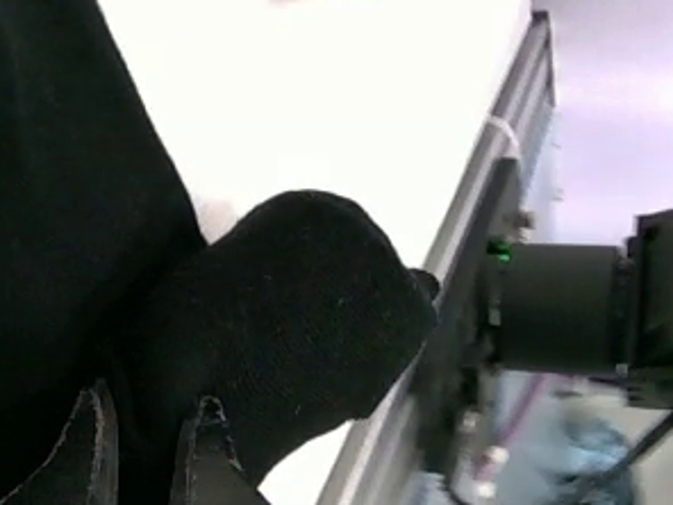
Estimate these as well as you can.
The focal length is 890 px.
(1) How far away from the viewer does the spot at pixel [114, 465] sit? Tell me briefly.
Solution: 10.3 centimeters, roughly.
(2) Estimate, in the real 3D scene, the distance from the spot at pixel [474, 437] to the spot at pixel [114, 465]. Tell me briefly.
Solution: Best guess: 36.0 centimeters.
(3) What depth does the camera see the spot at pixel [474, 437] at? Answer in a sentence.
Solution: I'd estimate 44.4 centimeters.
